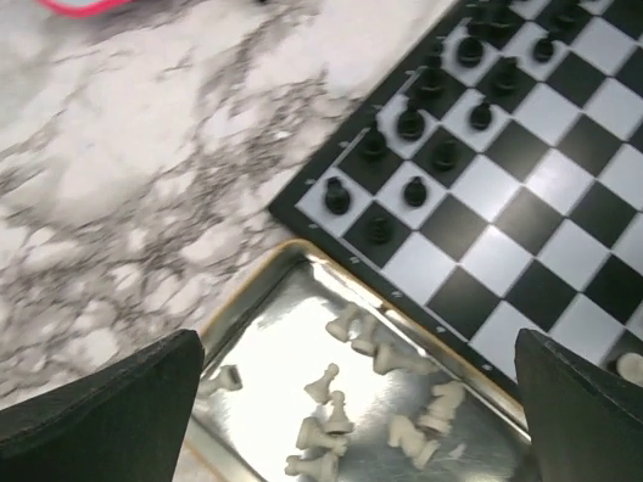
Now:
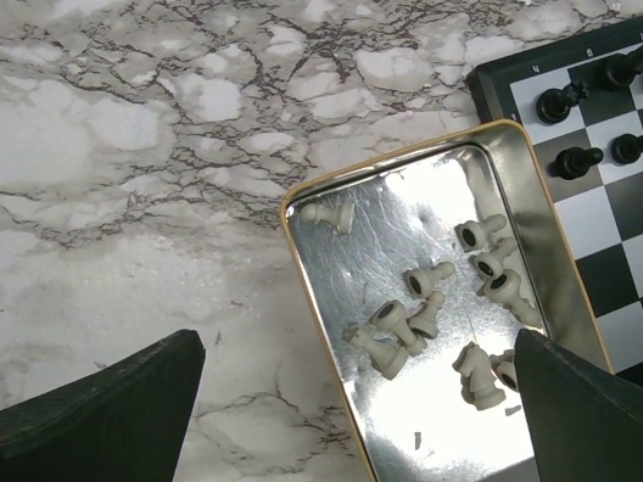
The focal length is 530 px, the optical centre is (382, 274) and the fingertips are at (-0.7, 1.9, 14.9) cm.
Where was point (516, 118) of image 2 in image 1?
[315, 226]
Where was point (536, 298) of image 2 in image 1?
[421, 348]
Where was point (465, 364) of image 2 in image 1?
[391, 436]
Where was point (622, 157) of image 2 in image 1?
[415, 202]
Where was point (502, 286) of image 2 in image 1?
[379, 359]
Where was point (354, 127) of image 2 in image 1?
[206, 304]
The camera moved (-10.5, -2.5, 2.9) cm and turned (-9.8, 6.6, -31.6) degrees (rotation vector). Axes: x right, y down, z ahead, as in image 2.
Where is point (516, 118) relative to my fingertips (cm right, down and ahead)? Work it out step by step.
Same point in image 1: (315, 226)
Lens distortion: small
Corrected for the turn = (315, 226) rotated by (9.8, -6.6, 31.6) degrees = (314, 88)
Shift in x = 314 - 516 = -202 px
Pixels from centre = 314 - 382 = -68 px
Depth = (focal length * move right - pixels from centre * move ahead) / shift = (530 * (-10.5) - (-68) * 2.9) / (-202) = (-5565 - (-197.2)) / (-202) = -5367.8 / (-202) = 26.6 cm
Right of the camera = (x - centre x) * depth / focal length = (516 - 382) * 26.6 / 530 = 6.7 cm
Down from the camera = (y - centre y) * depth / focal length = (118 - 274) * 26.6 / 530 = -7.8 cm
From the fingertips = (right, down, depth) - fingertips = (6.7, -7.8, 26.6) - (-0.7, 1.9, 14.9) = (7.4, -9.7, 11.7) cm
Between the fingers? no
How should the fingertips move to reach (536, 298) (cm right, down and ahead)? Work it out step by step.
Same point in image 1: (421, 348)
Lens distortion: small
Corrected for the turn = (421, 348) rotated by (9.8, -6.6, 31.6) degrees = (343, 254)
Shift in x = 343 - 536 = -193 px
Pixels from centre = 343 - 382 = -39 px
Depth = (focal length * move right - pixels from centre * move ahead) / shift = (530 * (-10.5) - (-39) * 2.9) / (-193) = (-5565 - (-113.1)) / (-193) = -5451.9 / (-193) = 28.2 cm
Right of the camera = (x - centre x) * depth / focal length = (536 - 382) * 28.2 / 530 = 8.2 cm
Down from the camera = (y - centre y) * depth / focal length = (298 - 274) * 28.2 / 530 = 1.3 cm
From the fingertips = (right, down, depth) - fingertips = (8.2, 1.3, 28.2) - (-0.7, 1.9, 14.9) = (8.9, -0.6, 13.3) cm
Between the fingers? no
